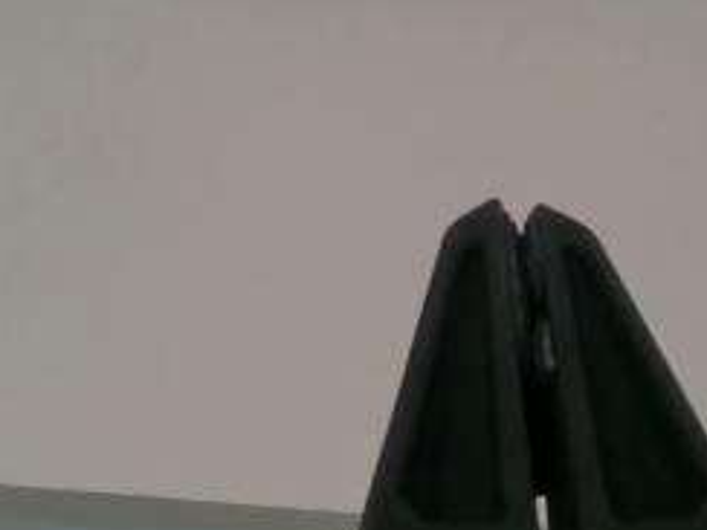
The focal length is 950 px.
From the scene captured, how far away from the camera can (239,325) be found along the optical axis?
42.3 cm

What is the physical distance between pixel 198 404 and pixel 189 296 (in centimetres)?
6.5

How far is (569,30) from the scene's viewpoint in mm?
625

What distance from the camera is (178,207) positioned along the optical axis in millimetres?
491

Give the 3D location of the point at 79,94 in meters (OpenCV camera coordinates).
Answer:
(-0.161, -0.101, 0.581)

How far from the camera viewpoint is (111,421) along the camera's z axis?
0.387 m

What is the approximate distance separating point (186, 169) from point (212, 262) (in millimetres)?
80

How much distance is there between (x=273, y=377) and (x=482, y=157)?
0.612 ft

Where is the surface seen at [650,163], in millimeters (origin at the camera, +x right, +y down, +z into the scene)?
(163, -55, 508)

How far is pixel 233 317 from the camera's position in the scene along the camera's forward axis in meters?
0.428

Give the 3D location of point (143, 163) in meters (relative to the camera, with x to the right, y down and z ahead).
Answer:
(-0.112, -0.054, 0.522)

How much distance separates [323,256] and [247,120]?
0.131 meters

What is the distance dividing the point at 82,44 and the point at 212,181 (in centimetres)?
18.6

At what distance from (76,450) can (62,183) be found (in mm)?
182

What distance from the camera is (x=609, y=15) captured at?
63.9 centimetres

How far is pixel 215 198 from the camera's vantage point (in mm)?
494

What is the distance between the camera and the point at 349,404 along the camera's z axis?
1.267 feet

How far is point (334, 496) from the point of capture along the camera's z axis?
0.353 metres
